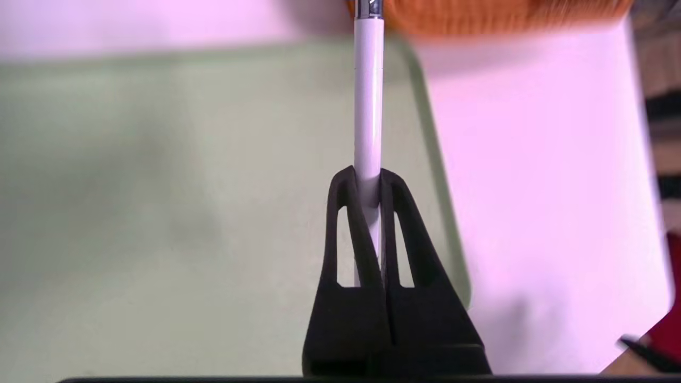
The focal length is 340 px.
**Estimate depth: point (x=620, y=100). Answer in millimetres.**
476

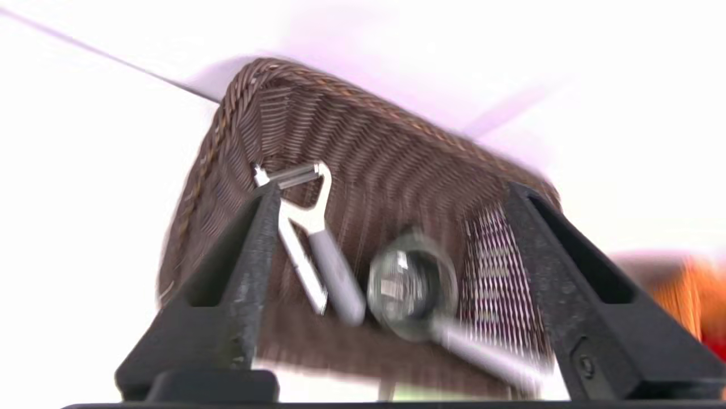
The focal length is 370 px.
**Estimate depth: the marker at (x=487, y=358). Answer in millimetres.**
290

